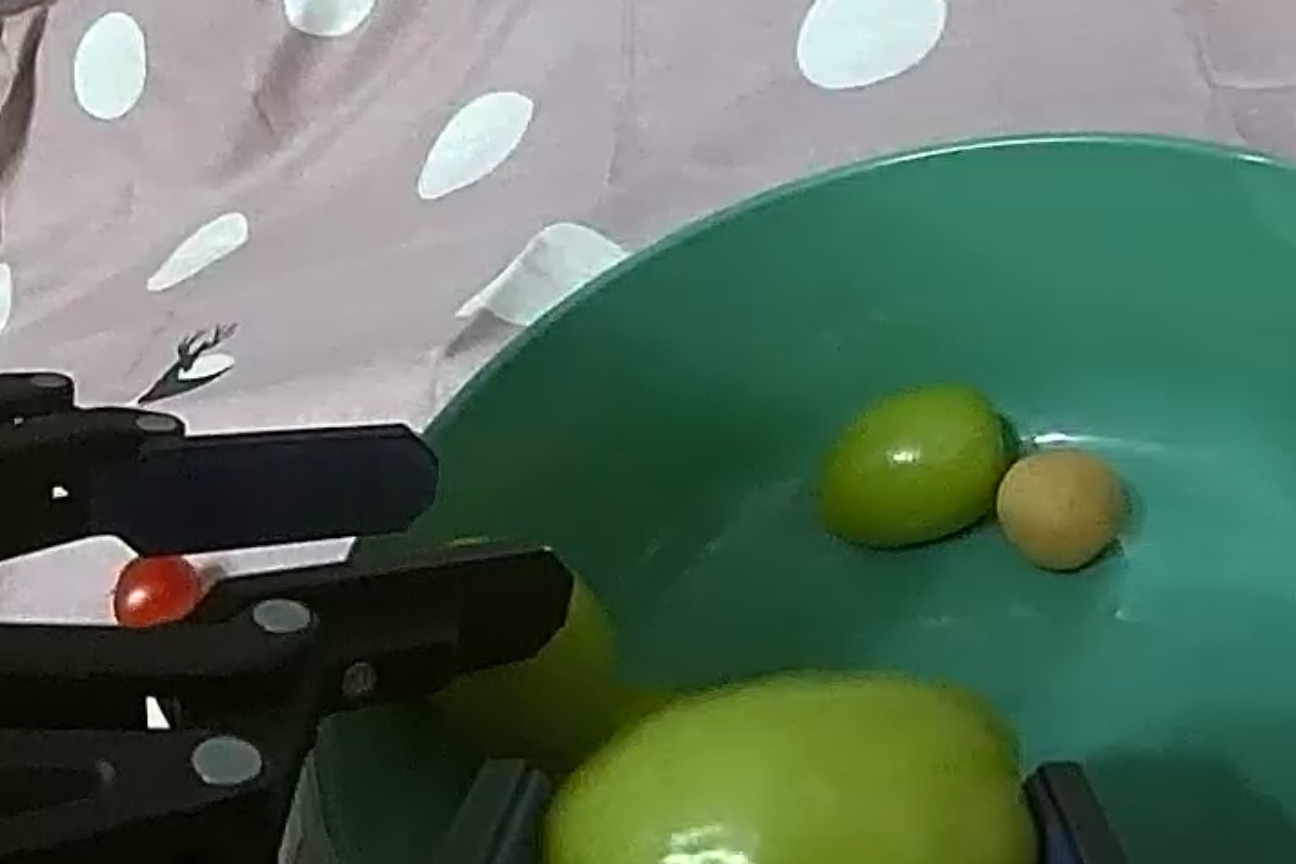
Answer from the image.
Q: With x increasing toward the image's left edge, which of the small tan round fruit at [1063, 508] or the small red fruit at [157, 590] has the larger x?
Options: the small tan round fruit | the small red fruit
A: the small red fruit
Q: Pulled directly away from the camera, would the big green fruit at [790, 850] lead the way ahead of the small green fruit at [912, 462]?
Options: yes | no
A: no
Q: Measuring sideways from the small tan round fruit at [1063, 508], which edge of the frame, left or right, could a ruler reach only in the longest distance?
Options: right | left
A: left
Q: To place a cup beside the big green fruit at [790, 850] on the side away from the small red fruit at [157, 590], should it go right or left of the big green fruit at [790, 850] in the image?
Options: left | right
A: right
Q: With only the camera's flash as light, would the big green fruit at [790, 850] receive less flash light than the small red fruit at [157, 590]?
Options: yes | no
A: no
Q: Which side edge, left or right, could the small green fruit at [912, 462] reach only after the longer sideways trip?
Options: left | right
A: left
